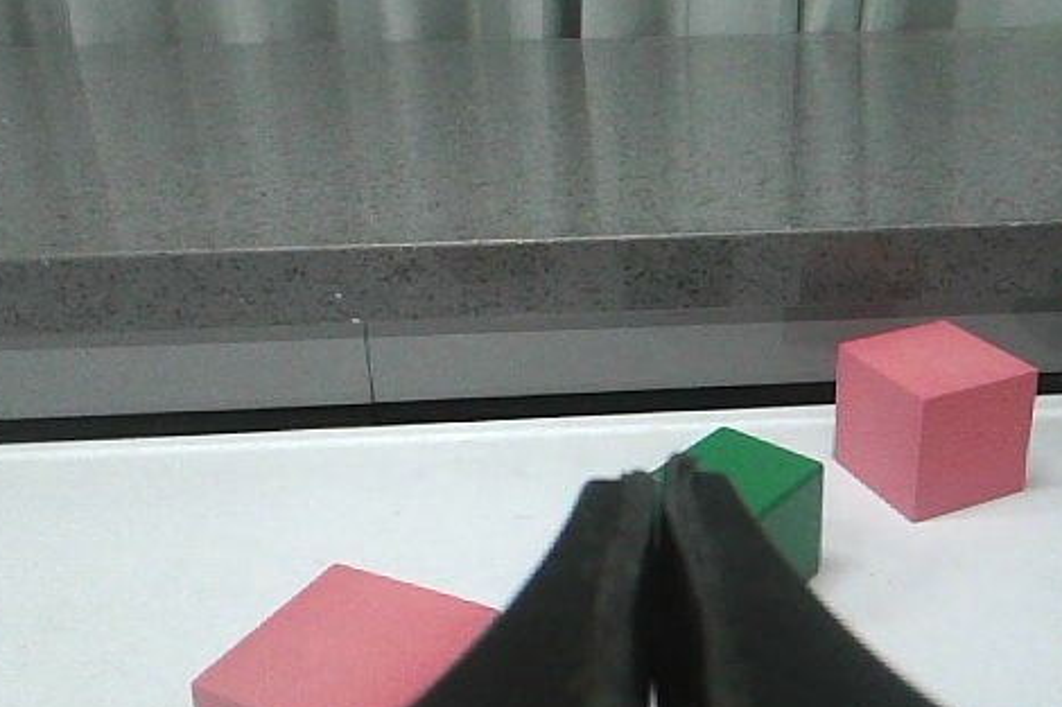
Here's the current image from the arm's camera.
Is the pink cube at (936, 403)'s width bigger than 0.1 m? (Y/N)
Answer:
N.
